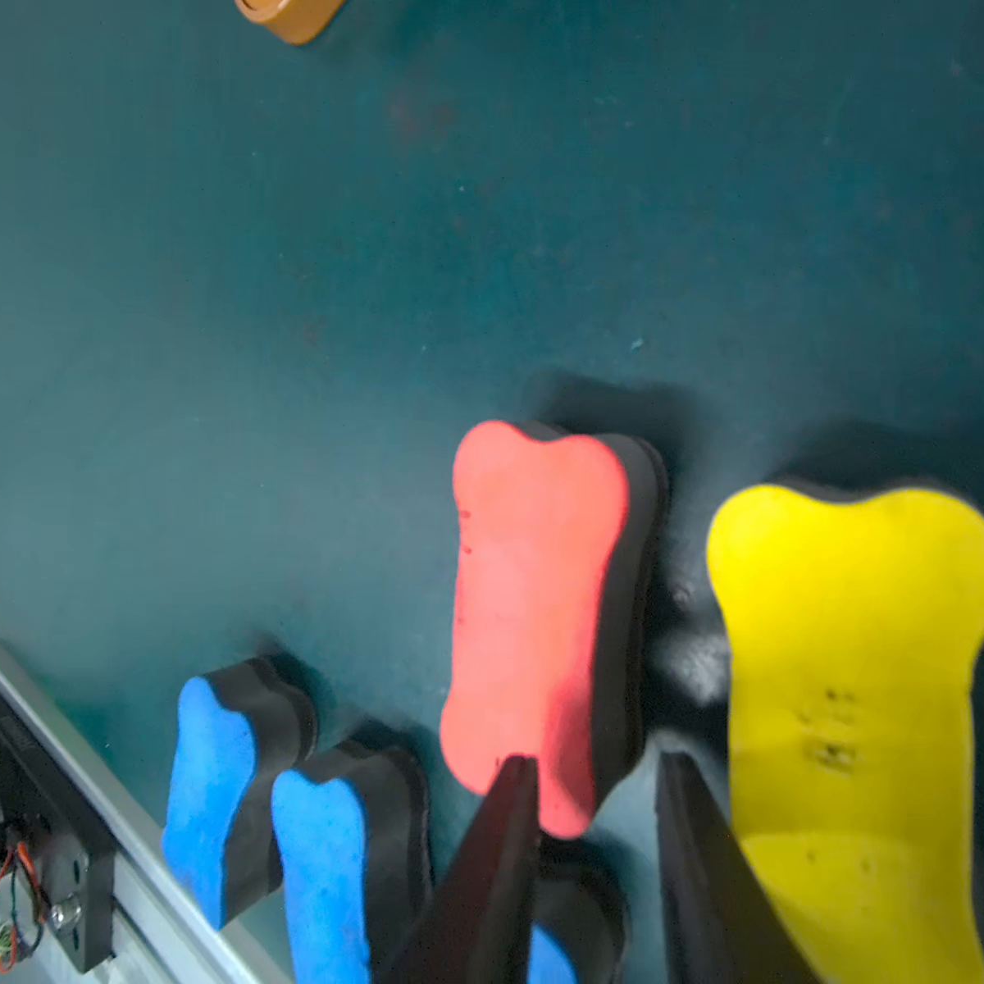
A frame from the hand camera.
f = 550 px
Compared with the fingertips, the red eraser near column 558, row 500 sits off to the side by 0.3 in left.
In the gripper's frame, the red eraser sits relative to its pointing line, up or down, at 1.6 in up.
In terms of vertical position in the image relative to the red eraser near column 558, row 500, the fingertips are further down.
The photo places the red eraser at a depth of 3.9 in.
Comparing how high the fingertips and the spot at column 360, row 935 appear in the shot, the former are higher.
